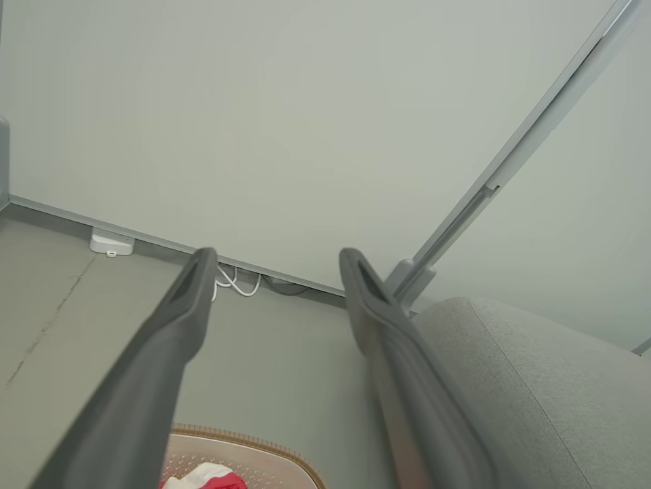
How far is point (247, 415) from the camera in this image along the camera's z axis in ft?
1.978

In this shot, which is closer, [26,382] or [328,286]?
[26,382]

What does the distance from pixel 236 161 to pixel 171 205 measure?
0.583 ft

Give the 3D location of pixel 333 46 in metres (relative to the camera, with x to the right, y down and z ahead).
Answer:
(0.016, -0.351, 0.576)

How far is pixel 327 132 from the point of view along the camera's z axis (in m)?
0.665

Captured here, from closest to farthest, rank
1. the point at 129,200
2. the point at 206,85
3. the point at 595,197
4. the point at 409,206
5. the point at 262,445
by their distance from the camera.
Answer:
the point at 262,445
the point at 206,85
the point at 129,200
the point at 409,206
the point at 595,197

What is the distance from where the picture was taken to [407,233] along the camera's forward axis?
0.856 m

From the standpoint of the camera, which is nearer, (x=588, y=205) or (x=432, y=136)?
(x=432, y=136)

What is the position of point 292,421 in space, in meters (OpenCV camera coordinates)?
(-0.063, 0.342, 0.641)

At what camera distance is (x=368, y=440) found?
694 mm

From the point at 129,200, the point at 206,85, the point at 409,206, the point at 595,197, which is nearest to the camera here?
the point at 206,85

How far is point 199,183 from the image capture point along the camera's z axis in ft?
2.222

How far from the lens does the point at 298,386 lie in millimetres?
712

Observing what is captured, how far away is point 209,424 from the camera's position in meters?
0.554

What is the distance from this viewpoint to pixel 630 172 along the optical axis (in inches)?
33.80

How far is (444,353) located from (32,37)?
88.2cm

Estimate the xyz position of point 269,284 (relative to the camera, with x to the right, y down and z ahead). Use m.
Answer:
(-0.156, 0.112, 0.923)

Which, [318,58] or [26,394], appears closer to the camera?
[26,394]

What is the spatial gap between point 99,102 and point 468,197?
817 mm

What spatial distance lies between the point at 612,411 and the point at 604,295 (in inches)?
33.16

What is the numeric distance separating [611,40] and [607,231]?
53.4 centimetres

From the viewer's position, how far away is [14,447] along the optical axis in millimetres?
394

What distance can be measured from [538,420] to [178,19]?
2.610ft
